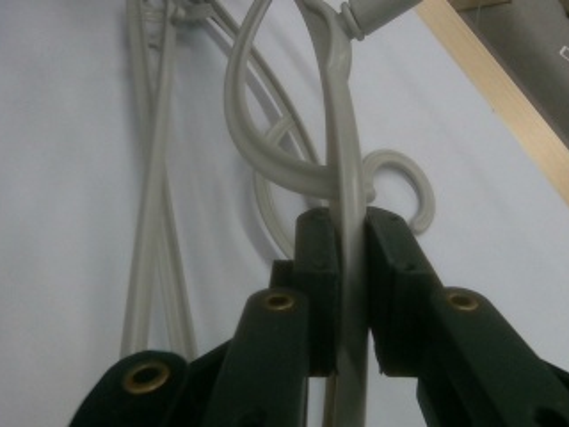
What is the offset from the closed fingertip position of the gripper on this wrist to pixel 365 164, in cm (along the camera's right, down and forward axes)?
(4.0, -4.0, 15.2)

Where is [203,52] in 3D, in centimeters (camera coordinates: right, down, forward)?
(-5.7, -11.5, 28.0)

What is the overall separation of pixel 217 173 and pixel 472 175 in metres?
0.201

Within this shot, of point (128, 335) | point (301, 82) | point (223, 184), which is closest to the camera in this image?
point (128, 335)

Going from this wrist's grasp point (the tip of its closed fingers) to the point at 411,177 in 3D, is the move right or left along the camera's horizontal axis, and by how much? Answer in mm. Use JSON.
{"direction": "right", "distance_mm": 77}

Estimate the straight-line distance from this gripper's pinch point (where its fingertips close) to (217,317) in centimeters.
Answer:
11.7

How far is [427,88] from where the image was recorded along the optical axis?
33.2 centimetres

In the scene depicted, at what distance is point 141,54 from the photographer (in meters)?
0.263

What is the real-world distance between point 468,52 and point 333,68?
0.389 metres

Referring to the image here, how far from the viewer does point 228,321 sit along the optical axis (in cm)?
20.6

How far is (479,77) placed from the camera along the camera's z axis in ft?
1.292

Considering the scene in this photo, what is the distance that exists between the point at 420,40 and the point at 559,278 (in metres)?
0.243

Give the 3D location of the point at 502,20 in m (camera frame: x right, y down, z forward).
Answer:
(1.038, -0.921, 1.764)

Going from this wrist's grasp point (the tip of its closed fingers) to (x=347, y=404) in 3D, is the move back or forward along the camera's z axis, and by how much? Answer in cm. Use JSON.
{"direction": "back", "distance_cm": 3.0}

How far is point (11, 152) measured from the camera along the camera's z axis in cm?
21.5

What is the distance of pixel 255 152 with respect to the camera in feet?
0.335

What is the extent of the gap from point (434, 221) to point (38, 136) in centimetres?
25.4

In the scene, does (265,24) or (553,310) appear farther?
(265,24)

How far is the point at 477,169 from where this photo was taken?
1.003 ft

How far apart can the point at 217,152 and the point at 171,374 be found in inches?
7.99

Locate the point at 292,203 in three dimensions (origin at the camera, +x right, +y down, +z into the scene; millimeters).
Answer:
(5, -6, 246)

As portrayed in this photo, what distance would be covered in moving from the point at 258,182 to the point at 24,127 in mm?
132

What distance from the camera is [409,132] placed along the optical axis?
302mm

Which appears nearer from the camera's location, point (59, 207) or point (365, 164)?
point (59, 207)

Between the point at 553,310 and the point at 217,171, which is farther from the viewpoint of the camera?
the point at 553,310

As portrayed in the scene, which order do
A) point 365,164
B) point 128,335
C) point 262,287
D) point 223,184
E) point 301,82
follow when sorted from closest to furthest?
point 128,335
point 262,287
point 223,184
point 365,164
point 301,82

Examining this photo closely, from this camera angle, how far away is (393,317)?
0.235 ft
